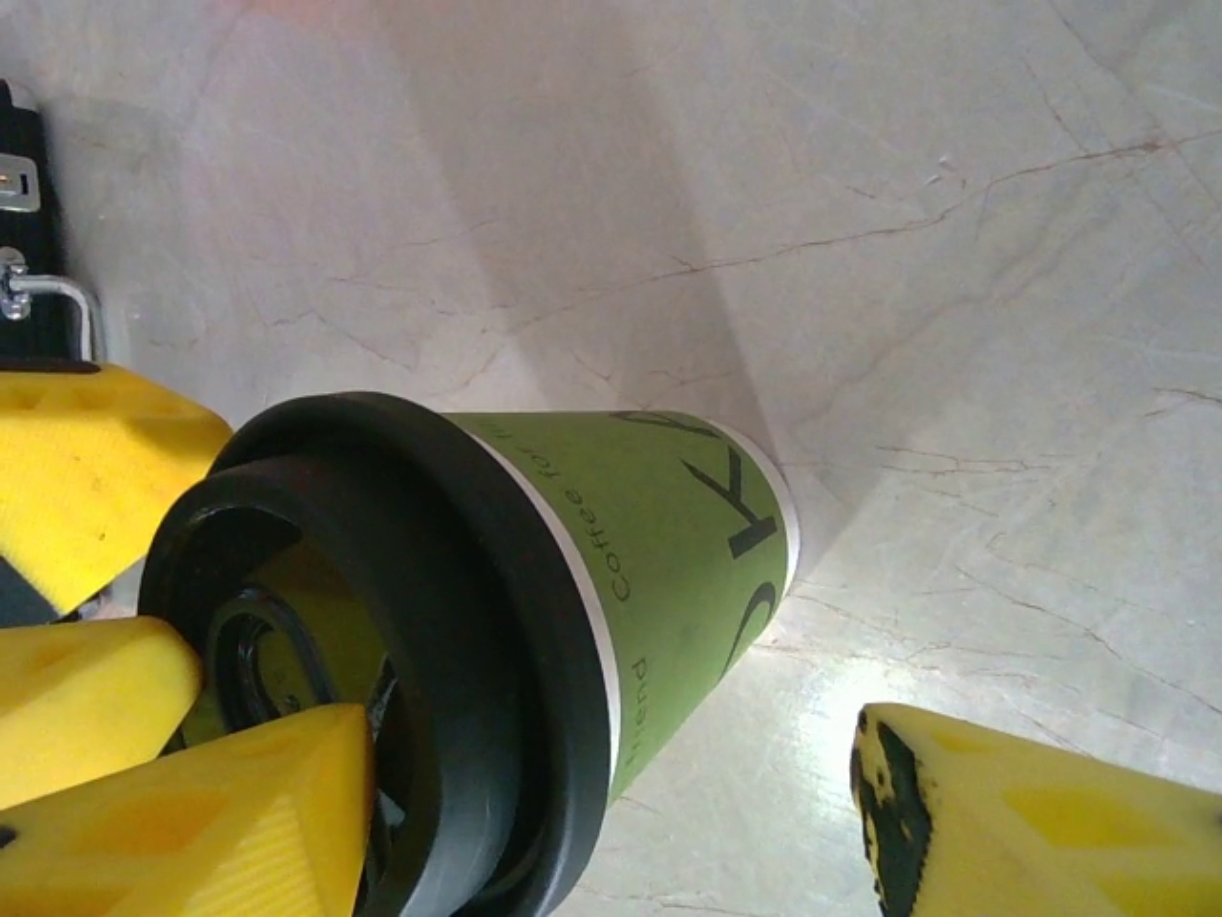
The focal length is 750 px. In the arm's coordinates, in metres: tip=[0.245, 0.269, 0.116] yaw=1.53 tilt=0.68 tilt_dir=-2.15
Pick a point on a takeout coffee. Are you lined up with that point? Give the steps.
Takeout coffee: pixel (631, 556)
Where the gripper would land if lowered straight down: (614, 744)
Gap right in the image ~ -0.008 m (measured parallel to the ground, though from here the point appears right of the landing spot)
Gap up in the image ~ 0.020 m
Image right, in the arm's axes = (cos(yaw), sin(yaw)) = (cos(1.53), sin(1.53)) = (0.041, 0.999)
Image up, in the arm's axes = (-sin(yaw), cos(yaw)) = (-0.999, 0.041)
Move = gap right * image right + gap up * image up = -0.008 * (0.041, 0.999) + 0.020 * (-0.999, 0.041) = (-0.020, -0.007) m
New position = tip + move = (0.245, 0.269) + (-0.020, -0.007) = (0.225, 0.262) m
Distance to move = sqrt((-0.020)**2 + (-0.007)**2) = 0.021 m
Lined up (within 0.02 m)? 0.021 >= 0.02, so no
